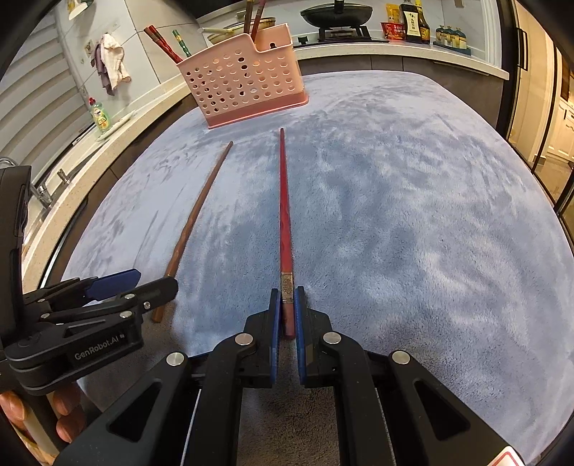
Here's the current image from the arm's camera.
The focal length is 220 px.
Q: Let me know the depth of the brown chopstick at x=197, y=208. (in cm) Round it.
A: 20cm
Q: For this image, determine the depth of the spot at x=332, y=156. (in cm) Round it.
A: 19cm
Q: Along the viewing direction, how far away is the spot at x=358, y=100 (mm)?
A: 272mm
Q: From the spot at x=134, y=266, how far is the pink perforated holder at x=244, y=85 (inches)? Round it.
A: 12in
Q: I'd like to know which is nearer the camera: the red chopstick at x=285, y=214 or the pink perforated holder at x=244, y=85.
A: the red chopstick
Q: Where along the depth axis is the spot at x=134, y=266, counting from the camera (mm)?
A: 182mm
